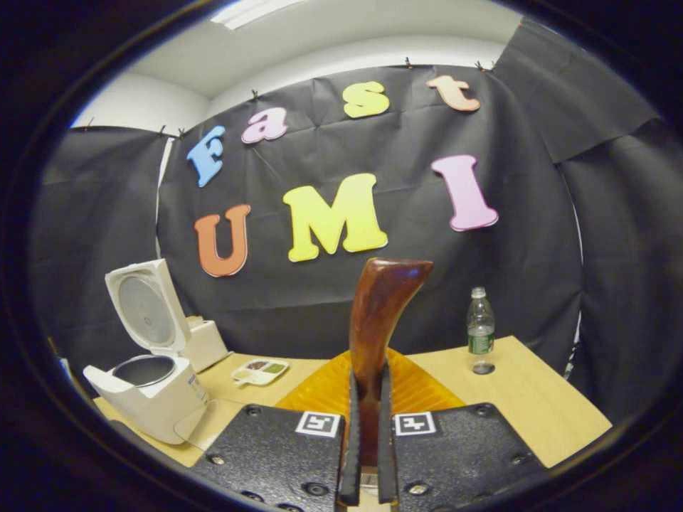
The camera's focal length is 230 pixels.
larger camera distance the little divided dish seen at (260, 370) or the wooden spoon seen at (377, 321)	the little divided dish
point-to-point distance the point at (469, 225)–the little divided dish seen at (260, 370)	83 cm
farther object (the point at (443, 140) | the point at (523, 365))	the point at (443, 140)
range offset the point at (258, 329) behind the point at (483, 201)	18 cm
